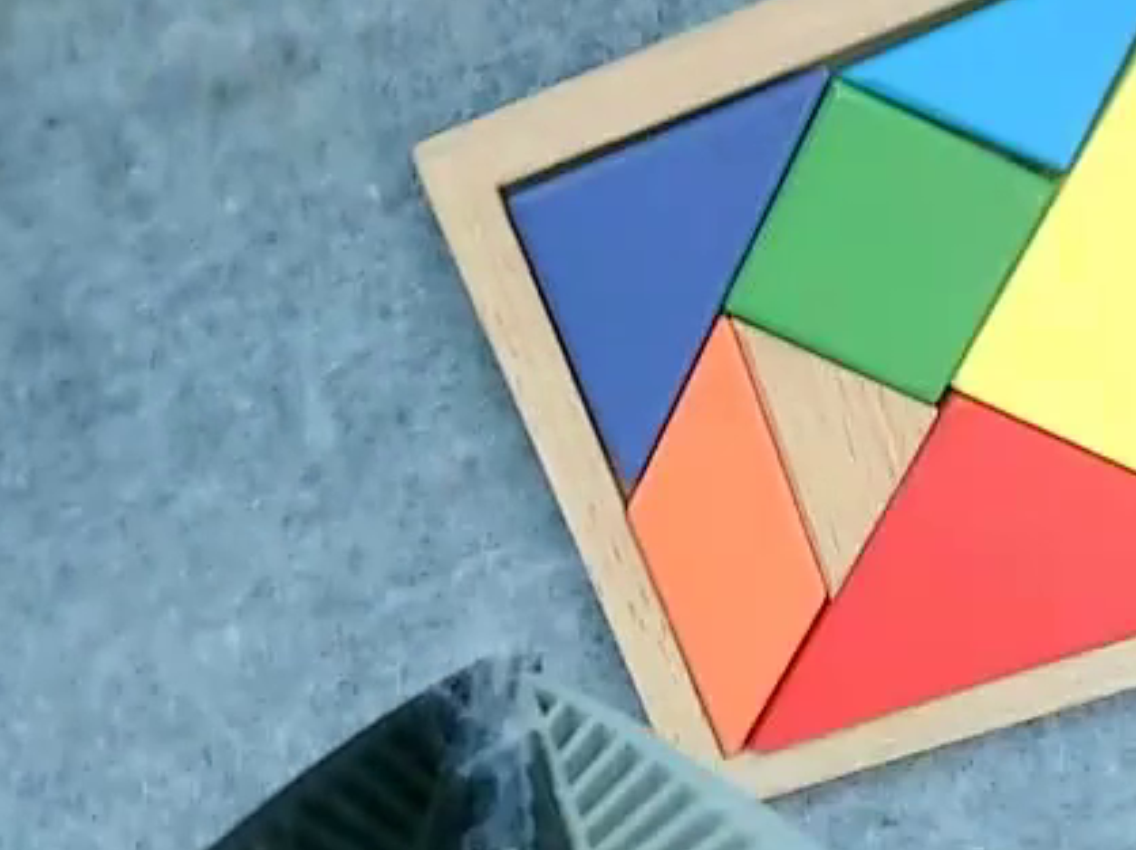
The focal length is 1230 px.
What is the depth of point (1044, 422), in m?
0.18
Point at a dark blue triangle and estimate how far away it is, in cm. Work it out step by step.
Position in the image: (650, 240)
Edge pixels: (527, 182), (730, 280)
Size in the image = √((730 - 527)² + (280 - 182)²) = 225 px
Physical size ≈ 3.2 cm
Distance from the camera = focal length · physical size / size in the image = 1230 · 3.2 / 225 = 17.5 cm
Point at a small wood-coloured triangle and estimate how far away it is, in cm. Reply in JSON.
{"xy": [841, 441], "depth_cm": 18.3}
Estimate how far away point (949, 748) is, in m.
0.21
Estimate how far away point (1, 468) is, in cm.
19.8
